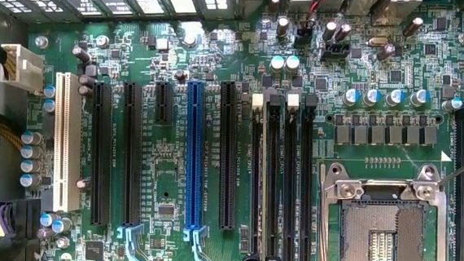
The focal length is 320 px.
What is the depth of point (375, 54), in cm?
19.8
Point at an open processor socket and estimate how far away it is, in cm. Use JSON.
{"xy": [380, 245], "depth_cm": 19.4}
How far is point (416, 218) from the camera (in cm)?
19.3
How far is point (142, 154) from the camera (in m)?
0.21
